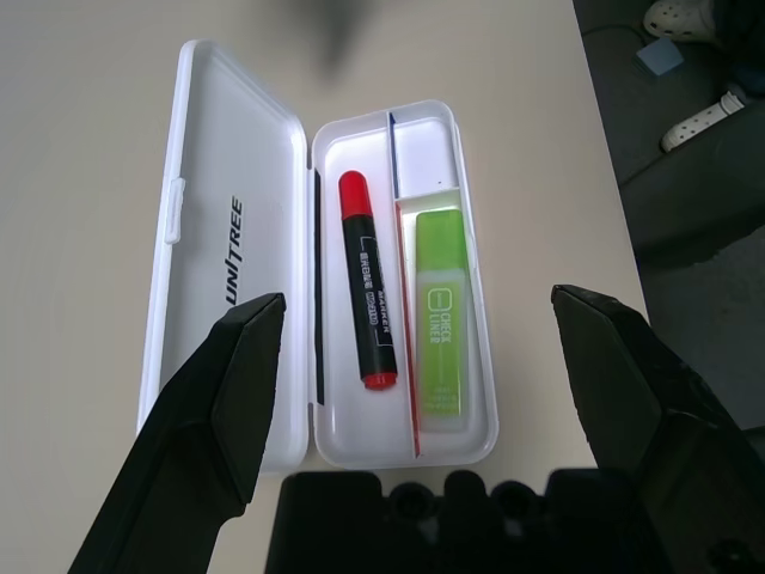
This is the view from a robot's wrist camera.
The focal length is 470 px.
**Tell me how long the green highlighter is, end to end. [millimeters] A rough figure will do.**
110

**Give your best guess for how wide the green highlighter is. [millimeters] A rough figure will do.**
24

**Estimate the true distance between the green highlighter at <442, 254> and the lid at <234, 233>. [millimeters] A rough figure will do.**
101

